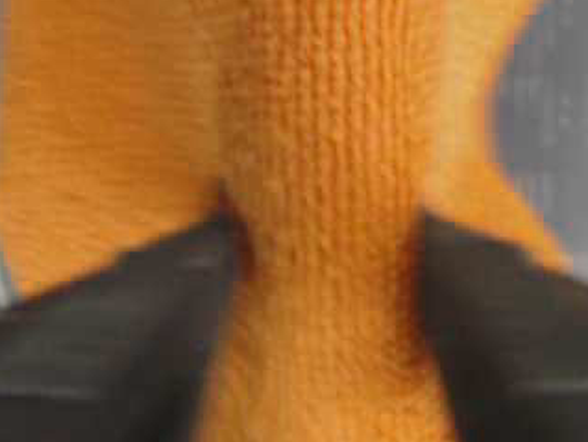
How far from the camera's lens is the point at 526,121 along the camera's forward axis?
0.294m

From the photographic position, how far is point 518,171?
0.979ft

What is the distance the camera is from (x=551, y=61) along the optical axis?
289mm

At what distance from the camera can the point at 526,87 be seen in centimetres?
29.2
